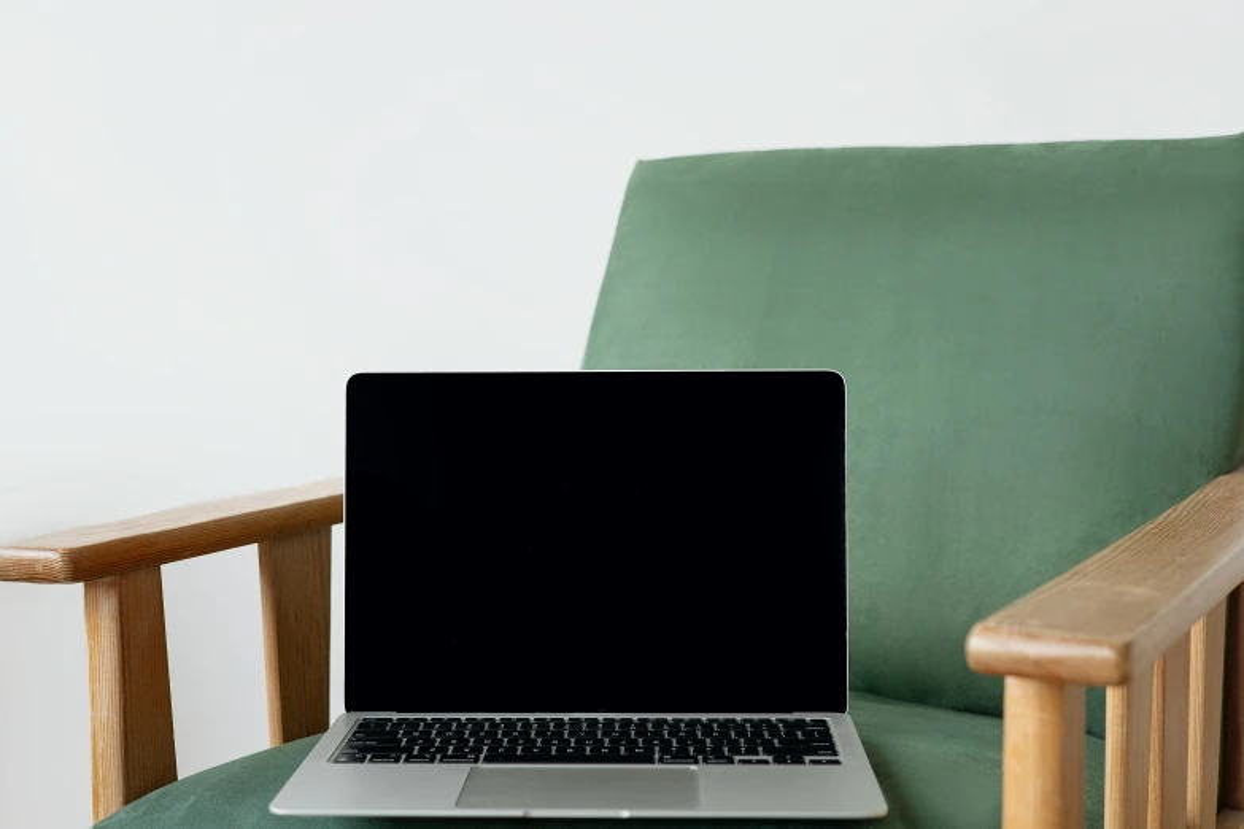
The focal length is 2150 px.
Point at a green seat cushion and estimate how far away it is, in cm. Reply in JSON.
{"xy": [893, 742], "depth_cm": 127.1}
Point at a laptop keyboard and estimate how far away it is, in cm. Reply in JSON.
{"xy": [590, 740], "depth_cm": 122.0}
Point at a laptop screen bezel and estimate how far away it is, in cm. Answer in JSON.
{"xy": [363, 569], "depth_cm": 129.4}
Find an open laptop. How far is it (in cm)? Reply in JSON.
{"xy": [591, 599], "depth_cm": 128.8}
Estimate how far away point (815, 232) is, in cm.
148.3
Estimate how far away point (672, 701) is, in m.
1.266
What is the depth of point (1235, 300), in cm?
136.8
